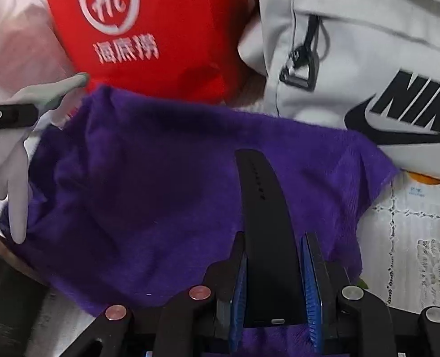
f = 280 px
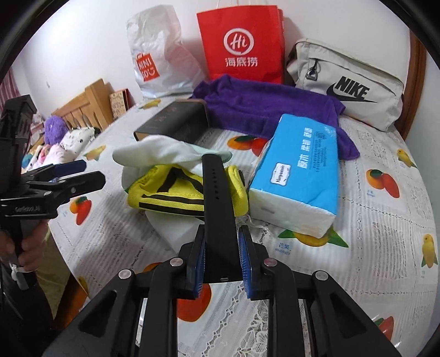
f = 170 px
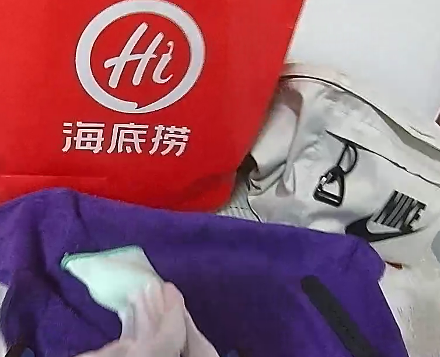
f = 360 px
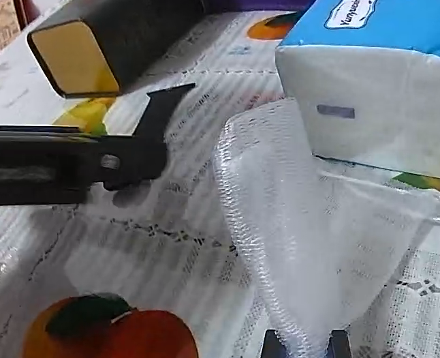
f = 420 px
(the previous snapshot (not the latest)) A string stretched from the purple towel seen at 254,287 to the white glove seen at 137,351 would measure 6.1 inches.
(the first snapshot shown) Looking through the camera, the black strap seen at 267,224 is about 4.7 inches away.
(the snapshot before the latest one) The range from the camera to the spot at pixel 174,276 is 11.2 inches.
